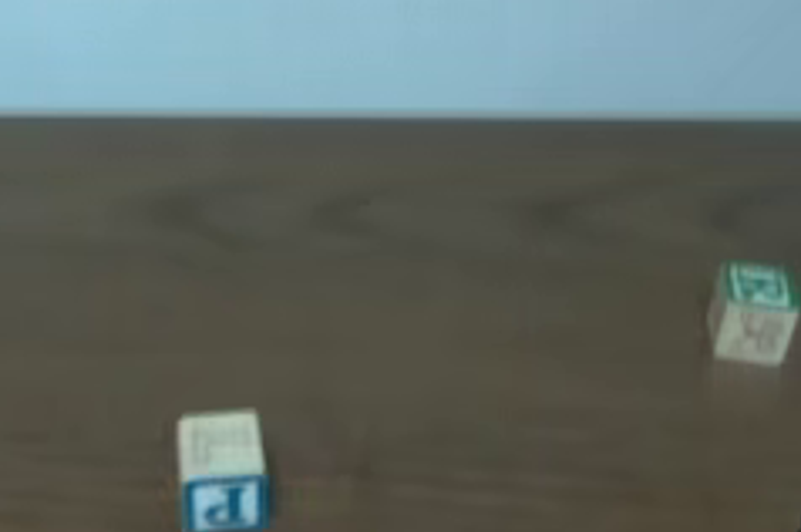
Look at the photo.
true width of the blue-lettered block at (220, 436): 1.2 inches
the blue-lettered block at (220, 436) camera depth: 15.6 inches
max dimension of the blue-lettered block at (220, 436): 1.6 inches
